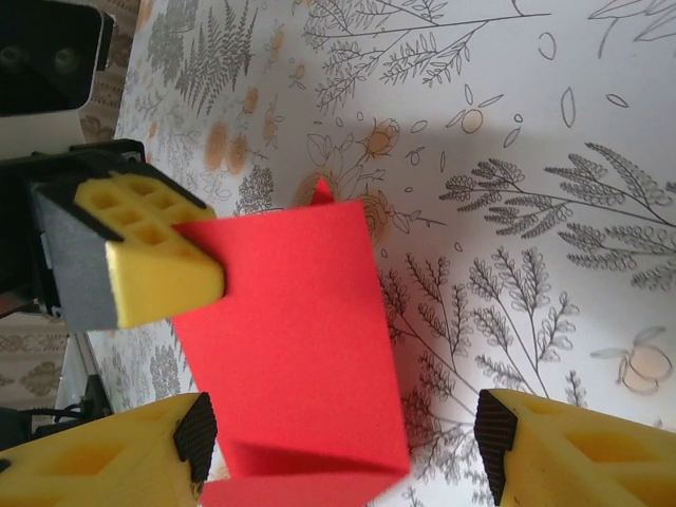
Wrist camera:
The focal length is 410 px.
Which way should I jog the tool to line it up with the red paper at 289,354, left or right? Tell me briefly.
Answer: Left, no doubt.
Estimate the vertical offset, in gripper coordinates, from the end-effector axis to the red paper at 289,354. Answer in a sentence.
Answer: You'd move 2.7 cm down.
